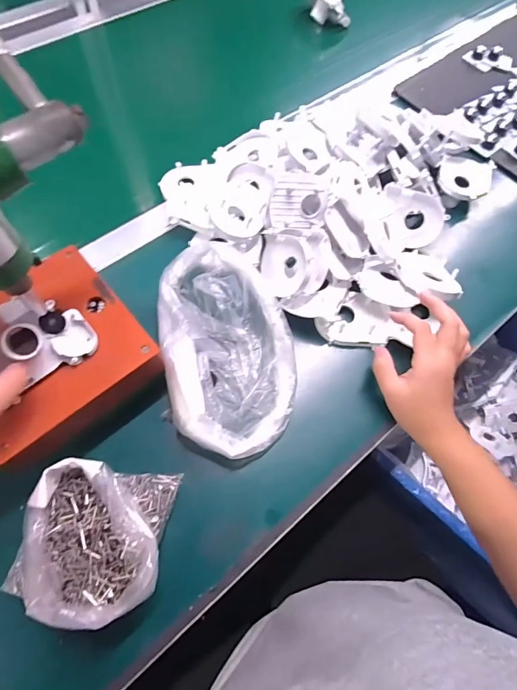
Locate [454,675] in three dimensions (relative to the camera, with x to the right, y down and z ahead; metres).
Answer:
(0.103, 0.174, 0.207)

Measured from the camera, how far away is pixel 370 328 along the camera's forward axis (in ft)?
1.406

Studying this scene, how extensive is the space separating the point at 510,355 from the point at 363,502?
0.437 metres

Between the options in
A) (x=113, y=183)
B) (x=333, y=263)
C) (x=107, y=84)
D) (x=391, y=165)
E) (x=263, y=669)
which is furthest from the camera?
(x=113, y=183)

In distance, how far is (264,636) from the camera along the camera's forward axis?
0.380 meters

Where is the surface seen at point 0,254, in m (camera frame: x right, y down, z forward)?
(-0.155, -0.054, 0.234)

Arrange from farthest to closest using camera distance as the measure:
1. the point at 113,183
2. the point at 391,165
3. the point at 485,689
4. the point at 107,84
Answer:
the point at 113,183 > the point at 107,84 > the point at 391,165 > the point at 485,689

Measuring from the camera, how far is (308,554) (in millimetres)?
510

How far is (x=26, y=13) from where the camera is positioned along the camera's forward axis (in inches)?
24.40

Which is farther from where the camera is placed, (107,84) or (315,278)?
(107,84)

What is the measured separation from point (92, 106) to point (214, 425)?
824 millimetres

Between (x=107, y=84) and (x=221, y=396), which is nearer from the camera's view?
(x=221, y=396)

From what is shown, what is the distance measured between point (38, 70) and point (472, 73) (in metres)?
0.794

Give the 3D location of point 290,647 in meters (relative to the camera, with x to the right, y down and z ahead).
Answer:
(0.027, 0.251, 0.328)

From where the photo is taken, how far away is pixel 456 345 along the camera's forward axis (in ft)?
1.222

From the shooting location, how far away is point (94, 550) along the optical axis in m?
0.316

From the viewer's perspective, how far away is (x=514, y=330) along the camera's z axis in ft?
2.322

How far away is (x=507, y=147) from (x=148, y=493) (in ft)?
2.150

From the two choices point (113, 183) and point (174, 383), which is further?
point (113, 183)

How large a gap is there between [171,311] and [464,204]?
43.1 cm

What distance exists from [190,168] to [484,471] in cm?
48.1

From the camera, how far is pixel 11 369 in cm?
29.4

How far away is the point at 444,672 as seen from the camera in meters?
0.210
